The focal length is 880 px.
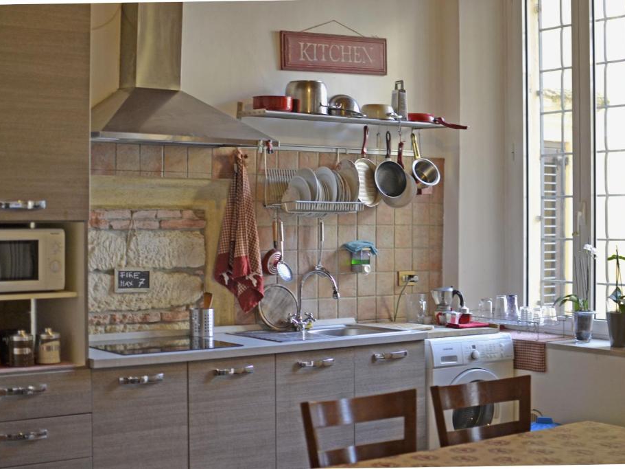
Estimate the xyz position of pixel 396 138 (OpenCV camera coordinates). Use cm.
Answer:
(46, -52, 478)

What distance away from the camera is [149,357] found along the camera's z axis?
335 centimetres

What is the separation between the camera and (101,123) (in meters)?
3.51

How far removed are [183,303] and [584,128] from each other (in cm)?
223

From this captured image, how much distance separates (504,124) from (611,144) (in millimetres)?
674

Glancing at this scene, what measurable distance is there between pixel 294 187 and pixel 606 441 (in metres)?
2.14

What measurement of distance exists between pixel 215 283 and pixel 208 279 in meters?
0.04

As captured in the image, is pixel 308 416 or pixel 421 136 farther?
pixel 421 136

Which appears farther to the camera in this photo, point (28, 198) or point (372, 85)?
point (372, 85)

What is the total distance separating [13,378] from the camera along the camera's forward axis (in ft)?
10.3

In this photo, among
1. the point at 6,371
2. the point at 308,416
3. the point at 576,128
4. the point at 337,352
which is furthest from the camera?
the point at 576,128

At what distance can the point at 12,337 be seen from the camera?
3.26m

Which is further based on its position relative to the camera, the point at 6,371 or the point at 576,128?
the point at 576,128

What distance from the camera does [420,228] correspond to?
4870mm

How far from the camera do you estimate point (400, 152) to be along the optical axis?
15.3 ft

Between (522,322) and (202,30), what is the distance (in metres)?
2.16

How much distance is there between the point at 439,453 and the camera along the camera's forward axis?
239 cm

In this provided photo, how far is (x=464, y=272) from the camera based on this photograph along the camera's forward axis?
4.89 m

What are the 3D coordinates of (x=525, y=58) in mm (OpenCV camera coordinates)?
(1178, -977, 4912)

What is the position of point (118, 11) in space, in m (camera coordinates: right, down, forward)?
(-0.87, -0.99, 3.93)

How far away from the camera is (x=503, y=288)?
5009 mm

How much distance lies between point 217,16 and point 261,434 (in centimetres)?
196

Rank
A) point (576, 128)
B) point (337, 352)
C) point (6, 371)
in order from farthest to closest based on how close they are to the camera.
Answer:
point (576, 128) > point (337, 352) > point (6, 371)
